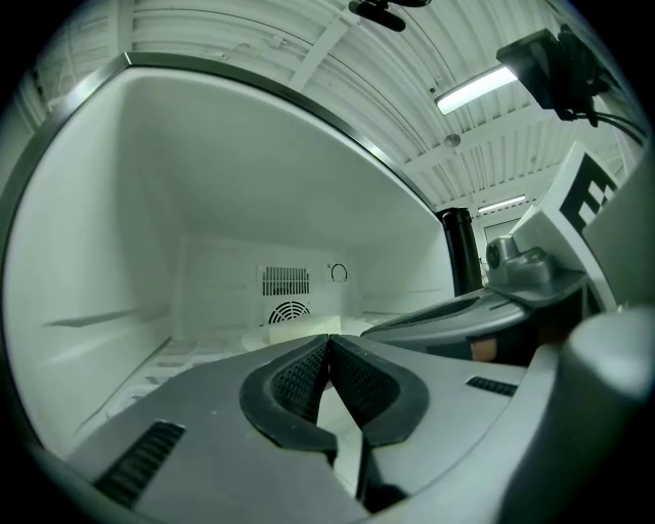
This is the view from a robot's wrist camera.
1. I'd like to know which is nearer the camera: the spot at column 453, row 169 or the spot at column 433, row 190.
the spot at column 453, row 169
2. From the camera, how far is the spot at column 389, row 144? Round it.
8 feet
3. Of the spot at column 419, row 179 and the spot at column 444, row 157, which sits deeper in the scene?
the spot at column 419, row 179
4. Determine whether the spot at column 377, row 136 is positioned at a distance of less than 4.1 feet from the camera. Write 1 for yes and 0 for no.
0
